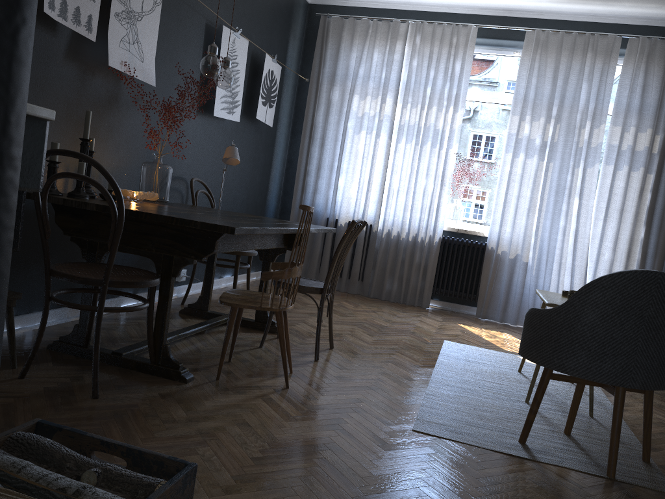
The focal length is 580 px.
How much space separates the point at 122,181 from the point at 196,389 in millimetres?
1659

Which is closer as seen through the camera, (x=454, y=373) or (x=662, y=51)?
(x=454, y=373)

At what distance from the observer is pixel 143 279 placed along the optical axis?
2.38 meters

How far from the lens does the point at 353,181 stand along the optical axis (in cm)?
593

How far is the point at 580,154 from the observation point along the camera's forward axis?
17.3 feet

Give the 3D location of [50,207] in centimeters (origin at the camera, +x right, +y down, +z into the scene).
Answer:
(-147, -27, 301)

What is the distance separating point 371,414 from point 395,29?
4.37 metres

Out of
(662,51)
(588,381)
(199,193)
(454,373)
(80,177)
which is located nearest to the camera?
(80,177)

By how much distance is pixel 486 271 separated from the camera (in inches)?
221

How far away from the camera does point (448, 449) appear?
2.24 meters

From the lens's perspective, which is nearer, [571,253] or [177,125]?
[177,125]

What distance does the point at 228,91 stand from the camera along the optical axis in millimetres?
4507

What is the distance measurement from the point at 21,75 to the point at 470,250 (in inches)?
214

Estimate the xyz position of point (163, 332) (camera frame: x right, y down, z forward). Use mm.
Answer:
(-752, 327, 2560)

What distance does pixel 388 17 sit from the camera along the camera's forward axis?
5906mm

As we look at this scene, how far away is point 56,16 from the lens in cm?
271

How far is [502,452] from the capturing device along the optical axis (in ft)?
7.50

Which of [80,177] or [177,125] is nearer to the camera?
[80,177]

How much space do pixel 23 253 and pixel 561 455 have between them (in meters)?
2.67

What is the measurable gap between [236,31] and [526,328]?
10.8ft

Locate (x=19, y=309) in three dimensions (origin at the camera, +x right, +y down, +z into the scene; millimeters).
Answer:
(-1588, 258, 2925)

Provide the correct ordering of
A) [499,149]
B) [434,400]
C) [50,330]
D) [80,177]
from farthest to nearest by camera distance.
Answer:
[499,149] → [50,330] → [434,400] → [80,177]

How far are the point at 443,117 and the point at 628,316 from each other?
3851 mm
